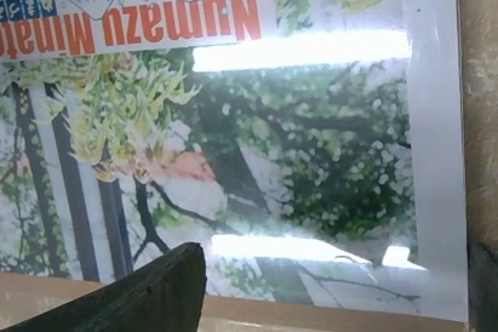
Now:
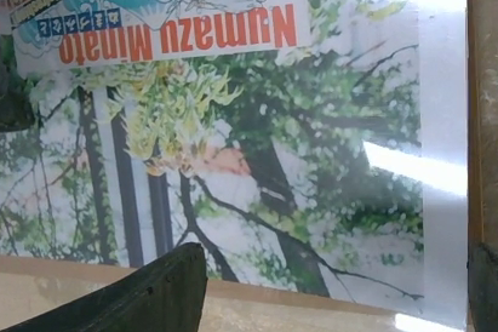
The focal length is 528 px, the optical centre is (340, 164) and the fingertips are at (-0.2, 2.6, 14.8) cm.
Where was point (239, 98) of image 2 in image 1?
[198, 97]
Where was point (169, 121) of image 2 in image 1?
[118, 122]
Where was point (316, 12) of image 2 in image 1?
[283, 1]
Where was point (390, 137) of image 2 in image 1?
[375, 139]
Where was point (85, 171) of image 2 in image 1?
[27, 176]
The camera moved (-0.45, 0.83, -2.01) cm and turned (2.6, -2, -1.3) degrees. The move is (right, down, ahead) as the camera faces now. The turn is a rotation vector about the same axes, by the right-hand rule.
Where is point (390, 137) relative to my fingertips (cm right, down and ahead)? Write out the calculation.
Match in image 1: (375, 139)
Lens distortion: small
With the camera's turn undone = (375, 139) rotated by (-2.6, 2, 1.3) degrees = (394, 164)
Disparity in y = 164 − 137 = 27 px
Pixels from centre = 164 − 164 = 0 px
Depth = (focal length × move down − pixels from centre × move ahead) / disparity = (528 × 0.83 − 0 × (-2.01)) / 27 = (438.24 − 0) / 27 = 438.24 / 27 = 16.2 cm
Right of the camera = (x − centre x) × depth / focal length = (390 − 340) × 16.2 / 528 = 1.5 cm
Down from the camera = (y − centre y) × depth / focal length = (137 − 164) × 16.2 / 528 = -0.8 cm
From the fingertips = (right, down, depth) − fingertips = (1.5, -0.8, 16.2) − (-0.2, 2.6, 14.8) = (1.7, -3.4, 1.4) cm
Between the fingers? no
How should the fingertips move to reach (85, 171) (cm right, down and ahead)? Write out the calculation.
Match in image 1: (27, 176)
Lens distortion: small
With the camera's turn undone = (27, 176) rotated by (-2.6, 2, 1.3) degrees = (50, 193)
Disparity in x = 50 − 85 = -35 px
Pixels from centre = 50 − 340 = -290 px
Depth = (focal length × move right − pixels from centre × move ahead) / disparity = (528 × (-0.45) − (-290) × (-2.01)) / (-35) = (-237.6 − 582.9) / (-35) = -820.5 / (-35) = 23.4 cm
Right of the camera = (x − centre x) × depth / focal length = (85 − 340) × 23.4 / 528 = -11.3 cm
Down from the camera = (y − centre y) × depth / focal length = (171 − 164) × 23.4 / 528 = 0.3 cm
From the fingertips = (right, down, depth) − fingertips = (-11.3, 0.3, 23.4) − (-0.2, 2.6, 14.8) = (-11.1, -2.3, 8.6) cm
Between the fingers? no
